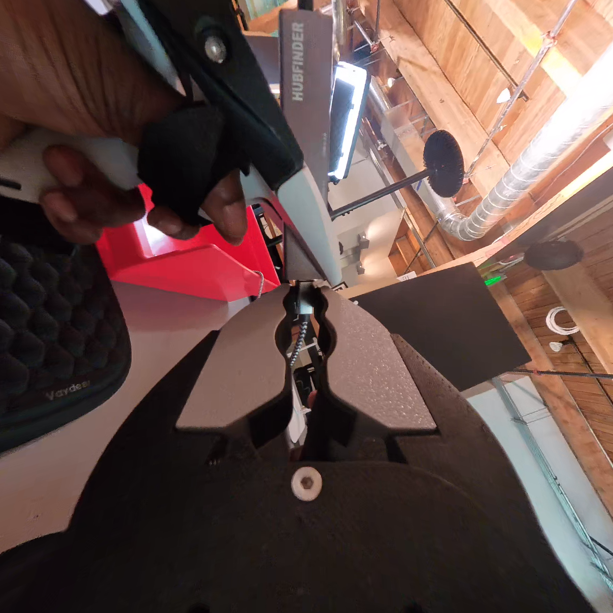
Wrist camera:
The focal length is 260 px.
camera-to-spot at [97, 414] minus camera-to-spot at [342, 310], in cm? Reply in plain English. Answer: The spot at [97, 414] is farther from the camera than the spot at [342, 310] by 6.7 centimetres.
depth of the spot at [48, 381]
[cm] Reply in plain English. Answer: The camera is separated from the spot at [48, 381] by 13.7 centimetres.
distance the spot at [218, 44] and the spot at [75, 271]
[cm] Reply in plain English. Answer: The straight-line distance between the spot at [218, 44] and the spot at [75, 271] is 17.9 centimetres.
Which of the spot at [218, 44] and the spot at [550, 181] is at the front, depth-wise? Reply in plain English. Answer: Weighing the spot at [218, 44] against the spot at [550, 181] for camera distance, the nearer is the spot at [218, 44].
For my depth test, please say which of the spot at [255, 125] and the spot at [75, 271] is the farther object. Reply in plain English. Answer: Comparing how far the spot at [255, 125] and the spot at [75, 271] are from the camera, the farther is the spot at [75, 271].
Not the pixel distance, the real one: how far is the spot at [342, 310] from the spot at [255, 125], in cm? Reply in plain English. Answer: Taking depth into account, the spot at [342, 310] and the spot at [255, 125] are 7.1 centimetres apart.
